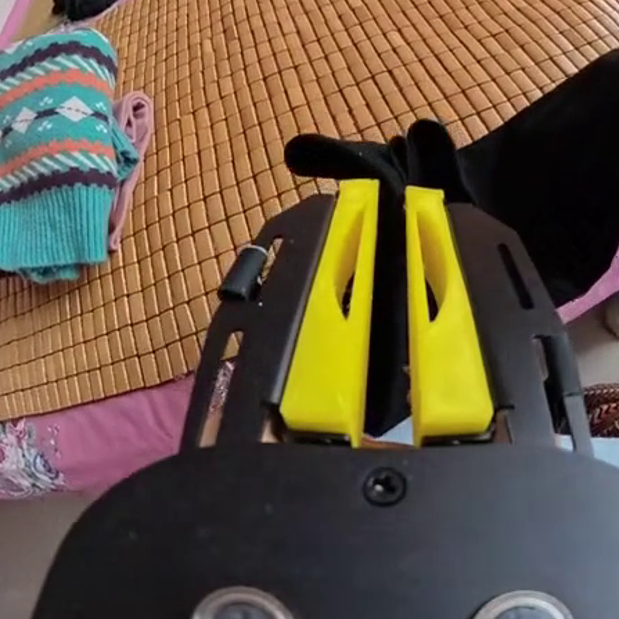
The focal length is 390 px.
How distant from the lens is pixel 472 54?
0.484 m

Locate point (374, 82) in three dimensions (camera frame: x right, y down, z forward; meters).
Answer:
(0.092, -0.348, 0.526)

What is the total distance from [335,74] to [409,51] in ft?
0.428

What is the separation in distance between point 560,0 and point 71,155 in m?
0.864

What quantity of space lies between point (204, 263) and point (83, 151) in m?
0.235

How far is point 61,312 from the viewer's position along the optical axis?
2.100ft

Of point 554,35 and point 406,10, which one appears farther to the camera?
point 406,10

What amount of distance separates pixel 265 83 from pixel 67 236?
39.9cm

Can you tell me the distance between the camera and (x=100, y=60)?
487 mm

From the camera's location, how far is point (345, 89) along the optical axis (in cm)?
54.0

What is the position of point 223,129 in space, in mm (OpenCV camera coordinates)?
(-152, -284, 596)

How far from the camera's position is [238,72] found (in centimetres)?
61.1

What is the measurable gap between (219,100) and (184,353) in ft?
1.376

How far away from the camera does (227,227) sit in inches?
21.92

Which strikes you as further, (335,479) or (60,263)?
(60,263)

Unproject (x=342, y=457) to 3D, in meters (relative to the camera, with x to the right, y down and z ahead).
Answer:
(0.004, 0.024, 0.062)

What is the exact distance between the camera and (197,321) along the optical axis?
543mm

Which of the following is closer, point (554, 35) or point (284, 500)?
point (284, 500)

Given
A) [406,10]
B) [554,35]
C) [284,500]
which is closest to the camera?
[284,500]

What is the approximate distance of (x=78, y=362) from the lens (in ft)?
2.006

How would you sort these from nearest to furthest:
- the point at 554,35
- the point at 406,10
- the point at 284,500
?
the point at 284,500, the point at 554,35, the point at 406,10

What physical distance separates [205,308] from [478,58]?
56.1cm

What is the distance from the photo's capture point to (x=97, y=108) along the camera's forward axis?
497 millimetres
